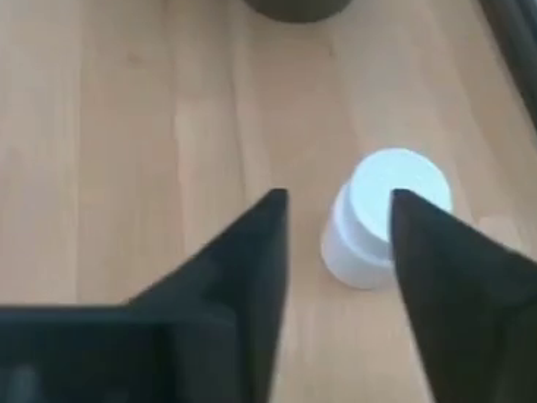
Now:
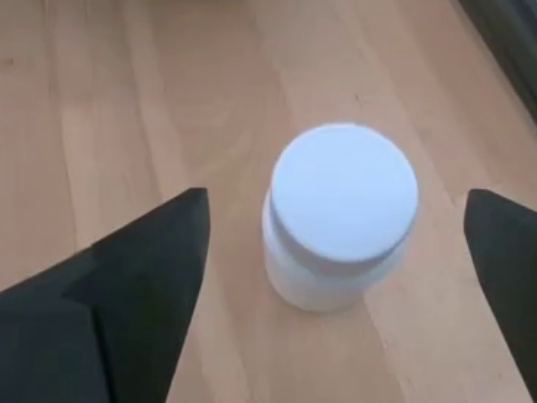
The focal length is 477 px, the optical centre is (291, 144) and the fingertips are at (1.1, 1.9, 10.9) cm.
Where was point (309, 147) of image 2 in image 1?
[380, 169]
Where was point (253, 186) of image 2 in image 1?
[323, 189]
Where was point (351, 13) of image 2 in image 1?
[413, 57]
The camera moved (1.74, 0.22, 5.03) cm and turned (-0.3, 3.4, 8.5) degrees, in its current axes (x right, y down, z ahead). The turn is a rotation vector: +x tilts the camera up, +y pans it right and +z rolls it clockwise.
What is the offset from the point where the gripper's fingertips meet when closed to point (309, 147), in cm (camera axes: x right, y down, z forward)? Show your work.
Same point in image 1: (380, 169)
Lens distortion: small
Without the rotation = (380, 169) rotated by (0.3, -3.4, -8.5) degrees = (354, 155)
Shift in x = 354 - 309 = 45 px
Pixels from centre = 354 - 291 = 63 px
Depth = (focal length · move right - pixels from centre · move ahead) / shift = (477 · 1.74 - 63 · 5.03) / 45 = (829.98 - 316.89) / 45 = 513.09 / 45 = 11.4 cm
Right of the camera = (x - centre x) · depth / focal length = (309 - 291) · 11.4 / 477 = 0.4 cm
Down from the camera = (y - centre y) · depth / focal length = (147 - 144) · 11.4 / 477 = 0.1 cm
From the fingertips = (right, down, depth) - fingertips = (0.4, 0.1, 11.4) - (1.1, 1.9, 10.9) = (-0.7, -1.8, 0.5) cm
Between the fingers? maybe
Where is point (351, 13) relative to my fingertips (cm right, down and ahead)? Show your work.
Same point in image 1: (413, 57)
Lens distortion: small
Without the rotation = (413, 57) rotated by (0.3, -3.4, -8.5) degrees = (369, 41)
Shift in y = 41 - 13 = 28 px
Pixels from centre = 41 - 144 = -103 px
Depth = (focal length · move down - pixels from centre · move ahead) / shift = (477 · 0.22 - (-103) · 5.03) / 28 = (104.94 - (-518.09)) / 28 = 623.03 / 28 = 22.3 cm
Right of the camera = (x - centre x) · depth / focal length = (351 - 291) · 22.3 / 477 = 2.8 cm
Down from the camera = (y - centre y) · depth / focal length = (13 - 144) · 22.3 / 477 = -6.1 cm
From the fingertips = (right, down, depth) - fingertips = (2.8, -6.1, 22.3) - (1.1, 1.9, 10.9) = (1.7, -8.0, 11.4) cm
Between the fingers? no
